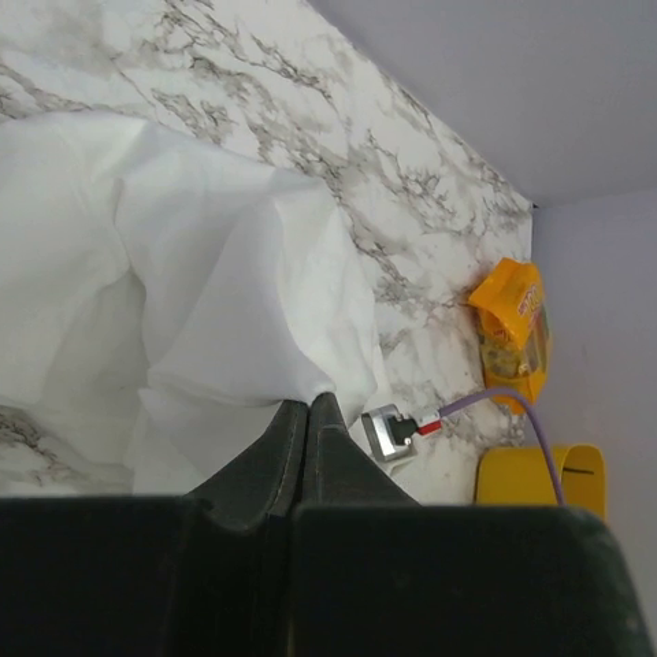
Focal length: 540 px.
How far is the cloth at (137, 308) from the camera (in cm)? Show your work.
Real size ≈ 20.6 cm
Endpoints: (87, 456), (195, 142)
Apparent size = √((195 - 87)² + (456 - 142)²) = 332 px
Distance = focal length × real size / apparent size = 540 × 20.6 / 332 = 33.5 cm
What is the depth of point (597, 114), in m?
0.66
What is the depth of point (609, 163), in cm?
77.6
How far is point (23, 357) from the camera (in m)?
0.28
